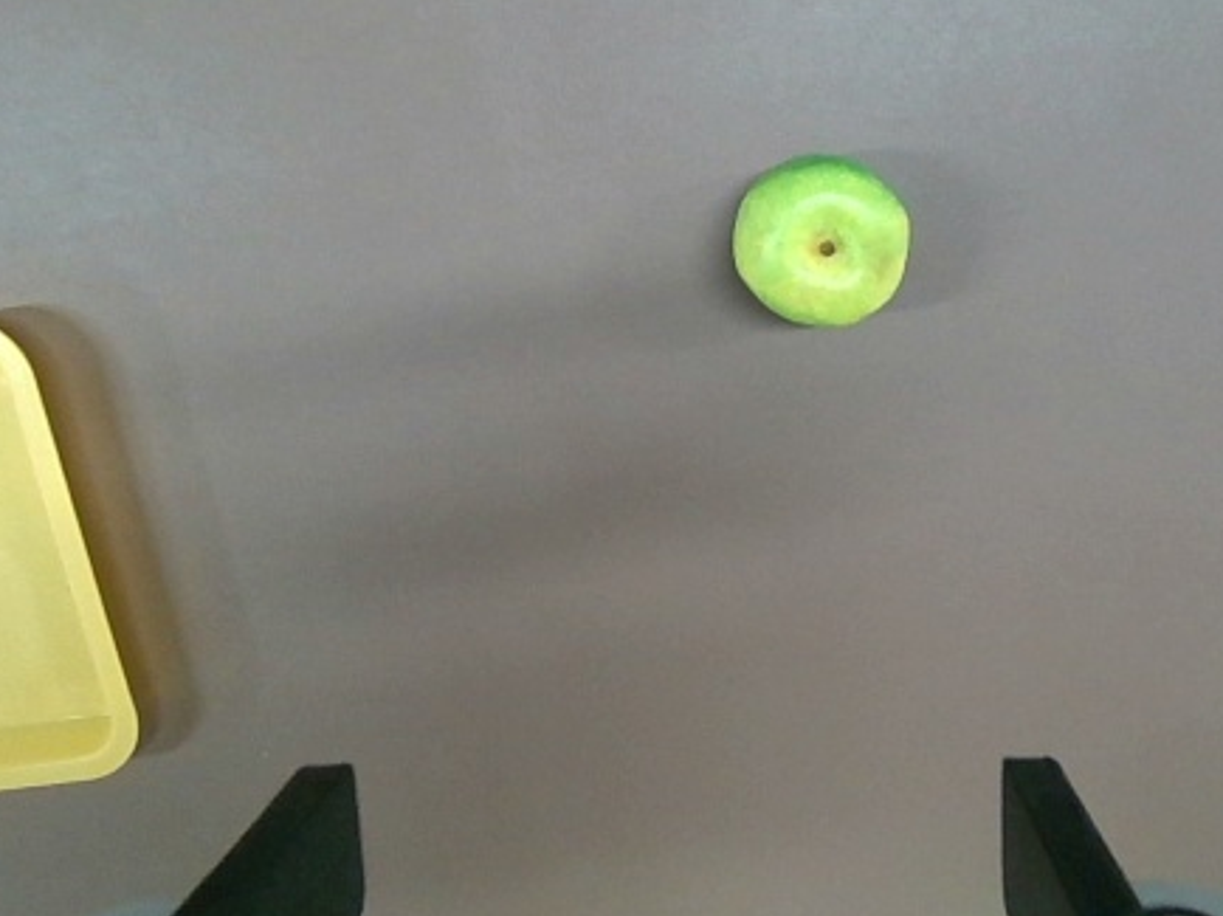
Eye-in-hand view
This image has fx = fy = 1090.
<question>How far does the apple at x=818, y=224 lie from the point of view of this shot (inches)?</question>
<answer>roughly 19.2 inches</answer>
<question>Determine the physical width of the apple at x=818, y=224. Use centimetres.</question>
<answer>roughly 7.9 centimetres</answer>
